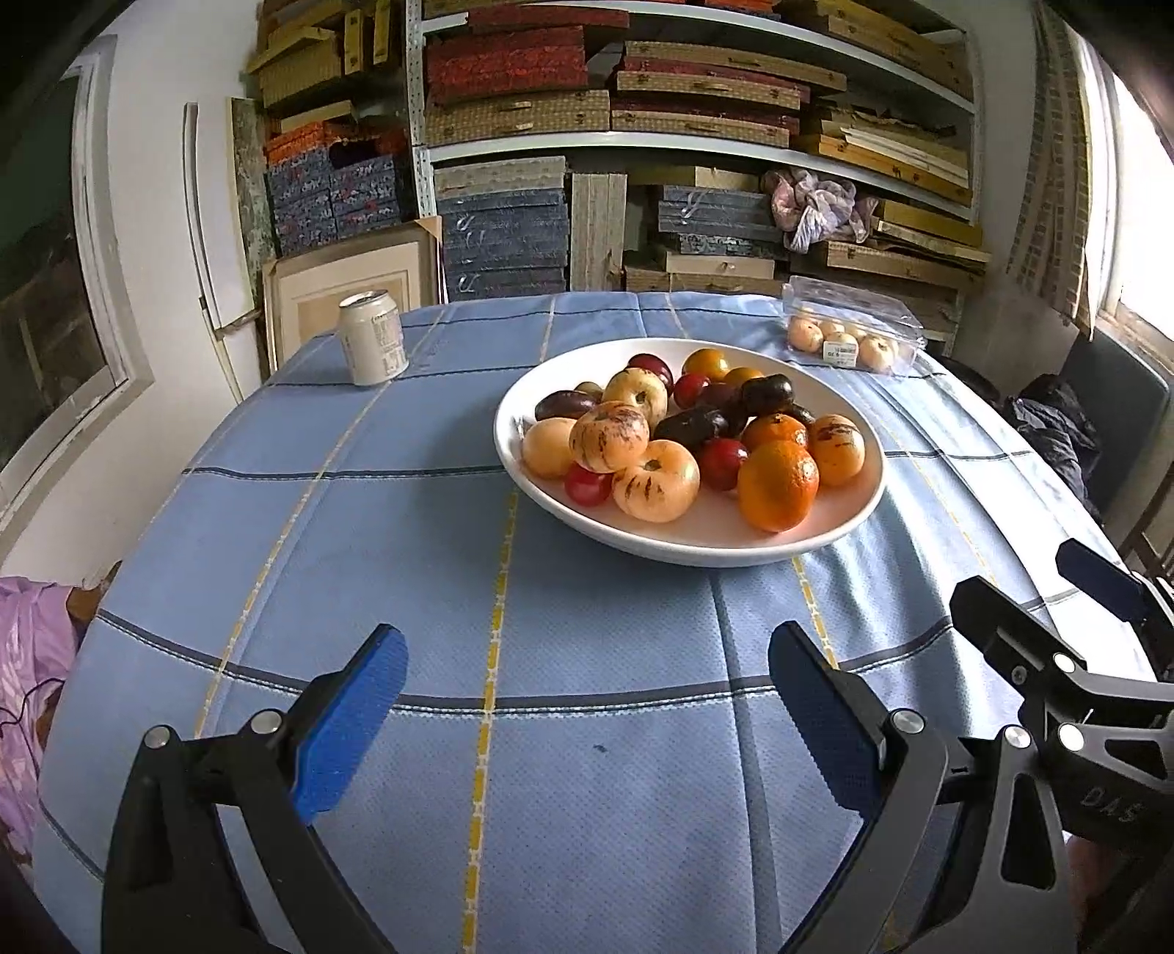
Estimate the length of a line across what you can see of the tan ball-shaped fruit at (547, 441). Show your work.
Actual span ≈ 3.6 cm
Opposite edges: (545, 478), (549, 418)
Apparent span = √((549 − 545)² + (478 − 418)²) = 60 px
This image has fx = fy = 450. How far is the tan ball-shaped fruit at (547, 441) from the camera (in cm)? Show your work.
Depth = focal length × actual span / apparent span = 450 × 3.6 / 60 = 27.0 cm
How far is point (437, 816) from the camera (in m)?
0.135
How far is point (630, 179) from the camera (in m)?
1.146
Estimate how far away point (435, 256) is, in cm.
112.4
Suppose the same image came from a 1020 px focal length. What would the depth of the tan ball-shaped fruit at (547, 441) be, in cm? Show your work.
Depth = focal length × actual span / apparent span = 1020 × 3.6 / 60 = 61.2 cm
